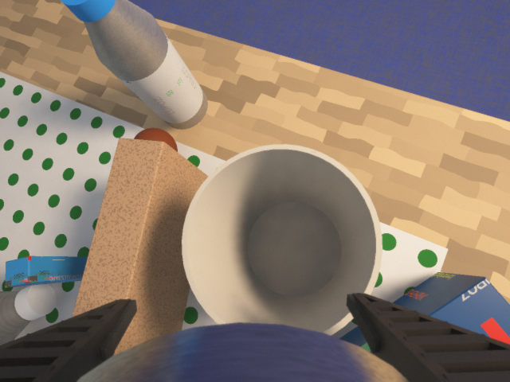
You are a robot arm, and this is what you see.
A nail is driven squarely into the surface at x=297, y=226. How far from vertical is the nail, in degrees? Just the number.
0
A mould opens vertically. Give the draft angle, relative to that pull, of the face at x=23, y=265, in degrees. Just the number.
90
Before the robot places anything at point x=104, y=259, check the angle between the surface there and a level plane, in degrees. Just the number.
0
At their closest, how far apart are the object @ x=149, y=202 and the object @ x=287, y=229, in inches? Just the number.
1.6
